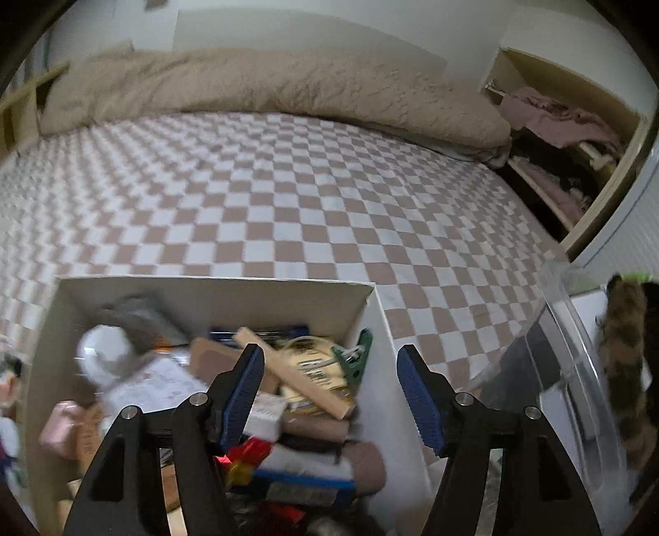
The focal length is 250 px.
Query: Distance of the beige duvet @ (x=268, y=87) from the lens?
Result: Its depth is about 55.1 centimeters.
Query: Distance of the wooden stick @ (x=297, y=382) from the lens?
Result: Its depth is about 16.9 centimeters.
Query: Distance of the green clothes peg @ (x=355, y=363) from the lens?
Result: Its depth is about 17.8 centimeters.
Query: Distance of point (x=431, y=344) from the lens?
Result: Its depth is about 29.1 centimeters.
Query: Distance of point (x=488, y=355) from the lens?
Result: Its depth is about 29.8 centimeters.
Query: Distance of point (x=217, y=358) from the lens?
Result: Its depth is about 16.7 centimeters.
